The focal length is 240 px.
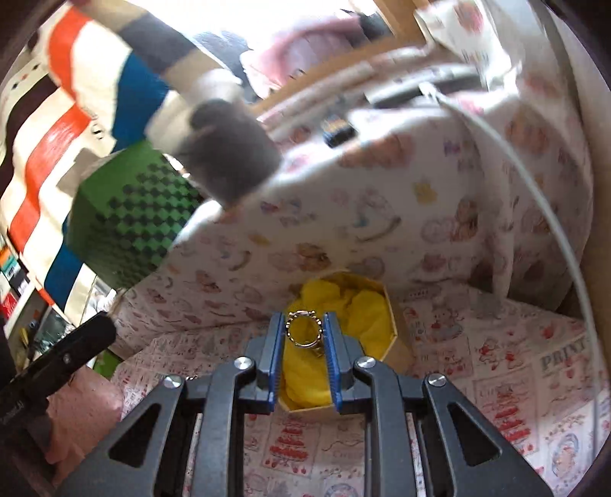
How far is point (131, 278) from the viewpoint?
0.24 metres

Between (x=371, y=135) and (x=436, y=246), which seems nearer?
(x=371, y=135)

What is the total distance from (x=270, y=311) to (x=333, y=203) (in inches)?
6.56

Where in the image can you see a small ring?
(303, 332)

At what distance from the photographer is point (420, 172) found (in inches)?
4.94

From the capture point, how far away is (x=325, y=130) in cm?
16.5

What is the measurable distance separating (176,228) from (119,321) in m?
0.45

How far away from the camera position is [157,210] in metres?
0.23

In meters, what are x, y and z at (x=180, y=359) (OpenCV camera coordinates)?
(-0.201, 0.165, 0.319)

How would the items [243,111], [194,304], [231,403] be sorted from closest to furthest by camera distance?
1. [231,403]
2. [243,111]
3. [194,304]

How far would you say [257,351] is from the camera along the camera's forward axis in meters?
0.09

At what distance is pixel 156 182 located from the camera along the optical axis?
234 mm

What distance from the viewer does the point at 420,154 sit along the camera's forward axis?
0.12 meters

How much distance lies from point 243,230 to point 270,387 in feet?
0.45

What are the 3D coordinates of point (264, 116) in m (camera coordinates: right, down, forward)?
(-0.045, -0.160, 0.227)

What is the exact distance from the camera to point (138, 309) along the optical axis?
0.37m

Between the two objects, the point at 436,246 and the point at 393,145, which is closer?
the point at 393,145

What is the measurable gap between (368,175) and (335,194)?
0.081ft
